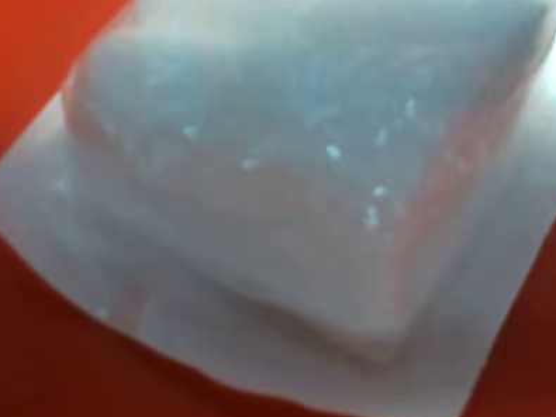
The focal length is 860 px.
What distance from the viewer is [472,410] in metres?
0.103

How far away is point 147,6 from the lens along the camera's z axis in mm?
108

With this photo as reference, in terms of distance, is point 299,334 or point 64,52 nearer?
point 299,334

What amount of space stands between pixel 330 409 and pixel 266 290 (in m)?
0.015

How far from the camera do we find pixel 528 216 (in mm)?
113

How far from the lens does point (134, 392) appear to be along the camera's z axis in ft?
0.346

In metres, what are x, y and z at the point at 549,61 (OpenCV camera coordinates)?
(0.037, -0.020, 0.121)

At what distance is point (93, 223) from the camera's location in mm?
115

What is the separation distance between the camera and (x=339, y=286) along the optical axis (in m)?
0.100

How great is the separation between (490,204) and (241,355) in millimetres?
36

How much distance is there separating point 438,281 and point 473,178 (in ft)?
0.043

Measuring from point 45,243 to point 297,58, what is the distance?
4.4cm

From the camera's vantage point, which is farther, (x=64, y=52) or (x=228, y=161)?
(x=64, y=52)

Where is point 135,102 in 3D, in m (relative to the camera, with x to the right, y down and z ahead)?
(-0.017, -0.013, 0.101)

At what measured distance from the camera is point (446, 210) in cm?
10.3

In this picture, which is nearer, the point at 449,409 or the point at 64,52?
the point at 449,409

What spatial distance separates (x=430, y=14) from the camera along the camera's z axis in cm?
9.8

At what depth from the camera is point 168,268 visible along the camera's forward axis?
0.364ft

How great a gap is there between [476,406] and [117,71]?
0.190 feet

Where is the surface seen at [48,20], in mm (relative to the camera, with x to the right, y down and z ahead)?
(-38, -31, 139)

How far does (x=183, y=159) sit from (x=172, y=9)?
0.021m
